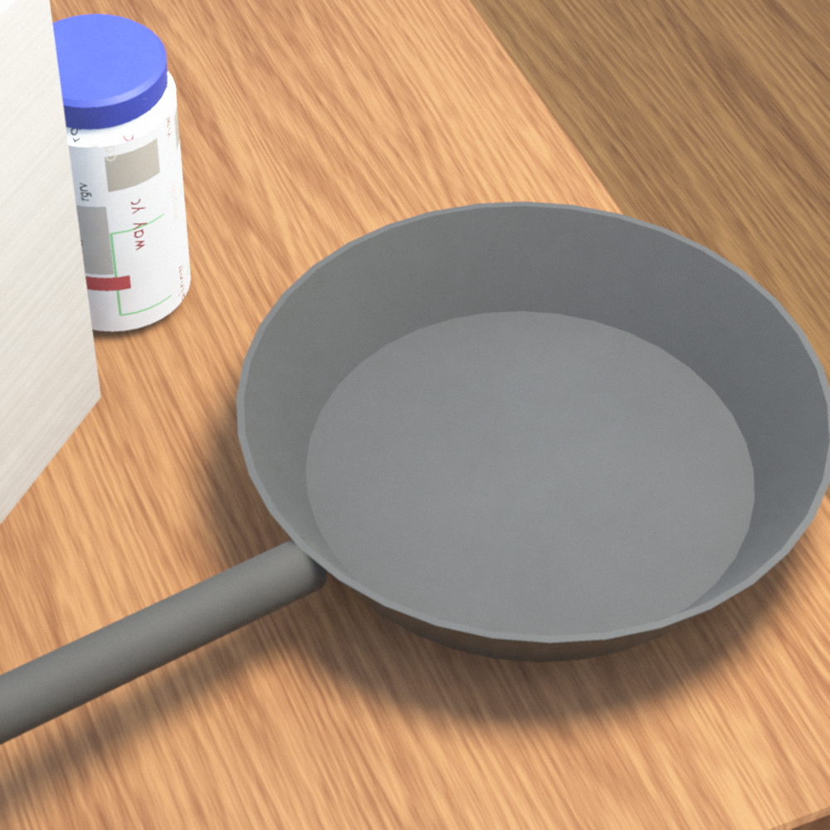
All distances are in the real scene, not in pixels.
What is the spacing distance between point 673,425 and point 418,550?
12.9 centimetres

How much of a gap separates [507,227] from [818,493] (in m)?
0.20

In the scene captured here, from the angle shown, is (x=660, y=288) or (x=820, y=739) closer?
(x=820, y=739)

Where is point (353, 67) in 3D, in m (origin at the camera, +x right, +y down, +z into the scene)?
(-0.031, -0.174, 1.067)

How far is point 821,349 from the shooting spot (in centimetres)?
200.3

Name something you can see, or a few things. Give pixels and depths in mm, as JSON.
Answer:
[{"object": "jar", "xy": [124, 168], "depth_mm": 865}]

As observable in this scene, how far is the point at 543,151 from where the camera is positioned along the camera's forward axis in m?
1.03

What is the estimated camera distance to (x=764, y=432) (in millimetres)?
886

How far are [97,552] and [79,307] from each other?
0.10 m

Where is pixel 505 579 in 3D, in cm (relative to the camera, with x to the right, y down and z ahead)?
(3.6, 6.5, 84.3)

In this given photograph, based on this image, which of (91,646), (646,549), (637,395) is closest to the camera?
(91,646)

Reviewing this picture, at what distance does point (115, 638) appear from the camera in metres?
0.75

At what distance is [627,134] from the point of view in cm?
221.1

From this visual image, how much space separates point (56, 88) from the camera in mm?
785

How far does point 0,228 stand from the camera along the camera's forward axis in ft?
2.56

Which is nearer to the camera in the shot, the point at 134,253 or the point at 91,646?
the point at 91,646

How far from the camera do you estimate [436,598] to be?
0.83 meters

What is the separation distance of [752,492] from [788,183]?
133.6 cm
